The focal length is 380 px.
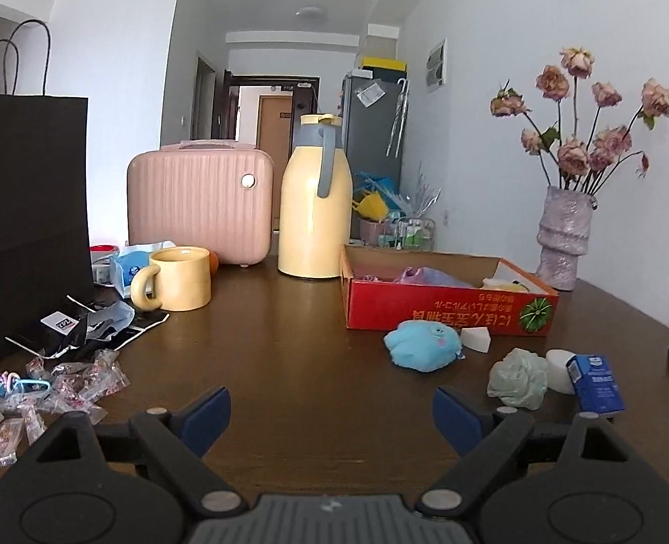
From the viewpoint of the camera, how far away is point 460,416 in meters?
0.111

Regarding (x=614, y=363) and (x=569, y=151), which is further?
(x=569, y=151)

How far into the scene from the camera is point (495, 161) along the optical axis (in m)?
1.580

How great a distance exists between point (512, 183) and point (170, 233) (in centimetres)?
132.9

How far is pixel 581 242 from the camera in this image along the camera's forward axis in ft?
2.482

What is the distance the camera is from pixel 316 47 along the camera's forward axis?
4246 millimetres

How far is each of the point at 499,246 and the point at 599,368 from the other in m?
1.302

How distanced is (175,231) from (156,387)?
0.437 meters

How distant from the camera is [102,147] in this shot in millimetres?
2519

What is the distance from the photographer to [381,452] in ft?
0.927

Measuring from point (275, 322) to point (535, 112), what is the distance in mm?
1299

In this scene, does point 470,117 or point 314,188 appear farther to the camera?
point 470,117

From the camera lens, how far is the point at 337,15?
11.485 ft

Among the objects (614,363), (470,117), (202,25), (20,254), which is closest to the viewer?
(20,254)

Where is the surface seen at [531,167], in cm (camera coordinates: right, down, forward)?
(75.8, -41.4, 128.3)

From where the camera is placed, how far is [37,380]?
291 millimetres

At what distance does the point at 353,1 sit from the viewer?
306.8cm

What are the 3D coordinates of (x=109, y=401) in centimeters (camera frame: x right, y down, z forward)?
(-21.8, 12.2, 30.3)

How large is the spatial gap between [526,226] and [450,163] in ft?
3.045

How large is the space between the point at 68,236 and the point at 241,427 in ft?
1.305

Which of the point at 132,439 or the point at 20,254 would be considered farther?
the point at 20,254

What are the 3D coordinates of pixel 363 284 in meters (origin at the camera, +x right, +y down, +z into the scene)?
(0.038, 0.017, 0.489)

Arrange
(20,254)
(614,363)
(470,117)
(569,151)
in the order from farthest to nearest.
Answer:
(470,117)
(569,151)
(614,363)
(20,254)
